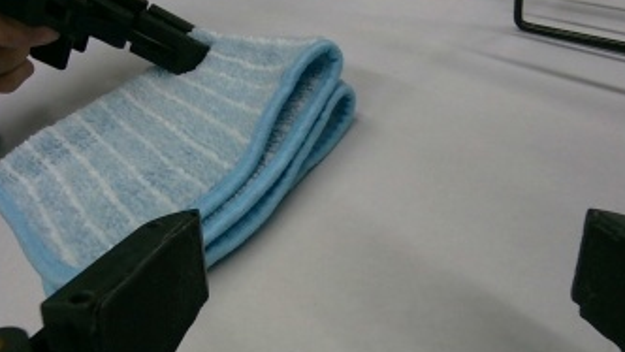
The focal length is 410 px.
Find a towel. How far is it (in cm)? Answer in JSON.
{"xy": [204, 140], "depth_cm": 19.3}
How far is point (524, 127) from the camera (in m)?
0.177
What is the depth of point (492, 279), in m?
0.142
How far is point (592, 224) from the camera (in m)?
0.084
